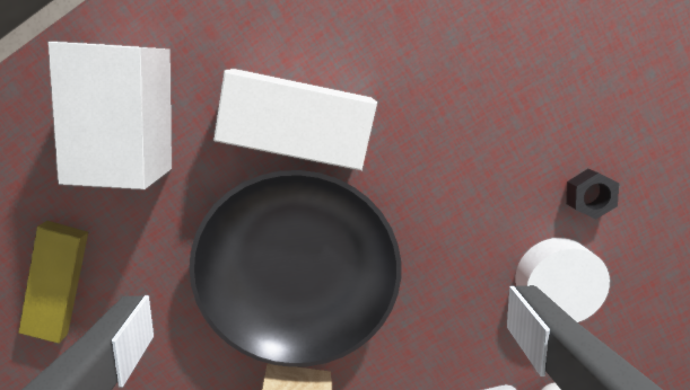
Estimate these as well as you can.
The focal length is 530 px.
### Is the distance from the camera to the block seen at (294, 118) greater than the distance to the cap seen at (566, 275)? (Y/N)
N

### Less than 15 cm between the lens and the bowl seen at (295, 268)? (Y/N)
N

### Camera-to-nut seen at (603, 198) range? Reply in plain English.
About 33.9 cm from the camera.

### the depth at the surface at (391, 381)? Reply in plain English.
Its depth is about 37.3 cm.

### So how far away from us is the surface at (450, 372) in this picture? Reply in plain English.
The surface at (450, 372) sits about 37.3 cm away.

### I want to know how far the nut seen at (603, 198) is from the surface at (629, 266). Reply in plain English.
I get 5.6 cm.

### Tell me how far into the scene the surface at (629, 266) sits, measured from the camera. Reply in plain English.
It's 35.9 cm away.

